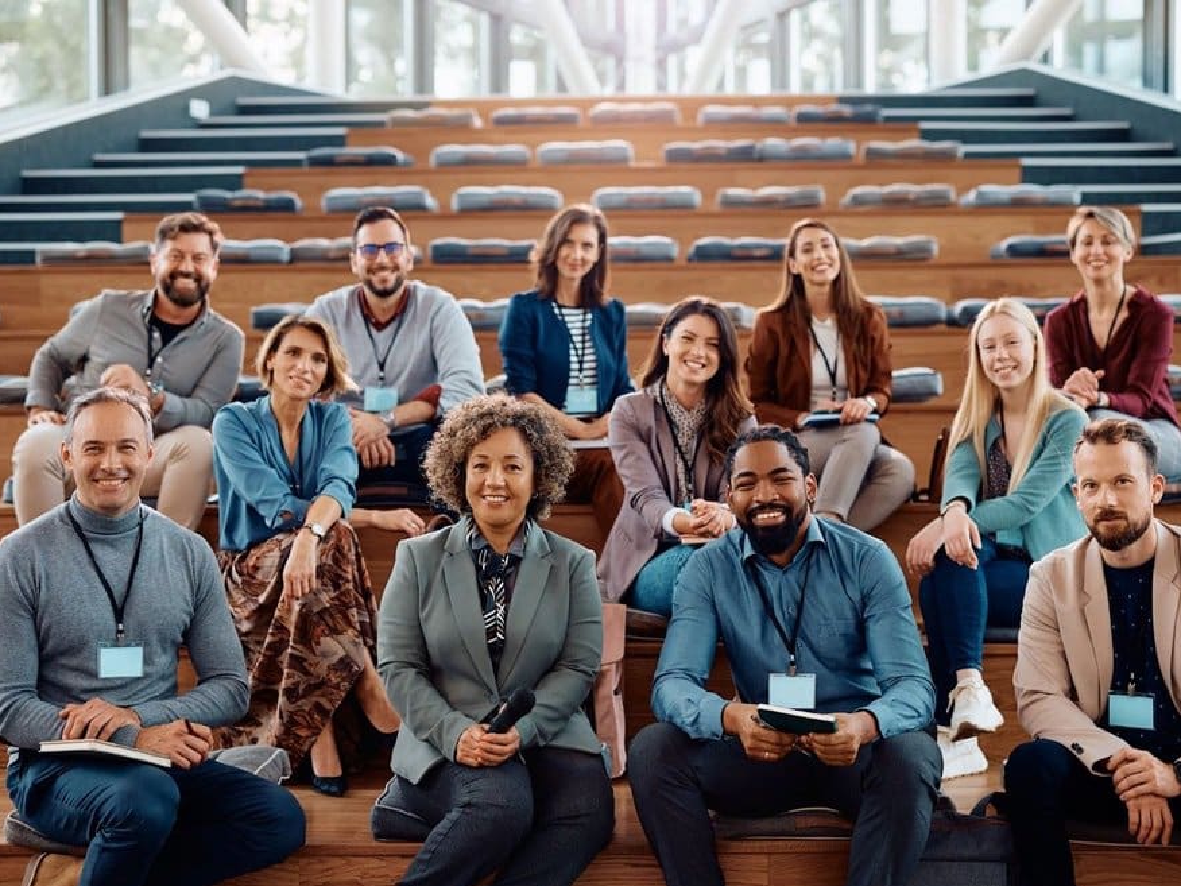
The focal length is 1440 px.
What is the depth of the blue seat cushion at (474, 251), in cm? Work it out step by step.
Opposite edges: (427, 250), (533, 250)
Actual size ≈ 31.0 cm
Size in pixels = 533 - 427 = 106 px
Depth = focal length * actual size / size in pixels = 1440 * 31.0 / 106 = 421.1 cm
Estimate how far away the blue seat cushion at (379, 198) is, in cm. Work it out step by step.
Opposite edges: (320, 200), (435, 198)
Actual size ≈ 39.0 cm
Size in pixels = sqrt((435 - 320)^2 + (200 - 198)^2) = 115 px
Depth = focal length * actual size / size in pixels = 1440 * 39.0 / 115 = 488.3 cm
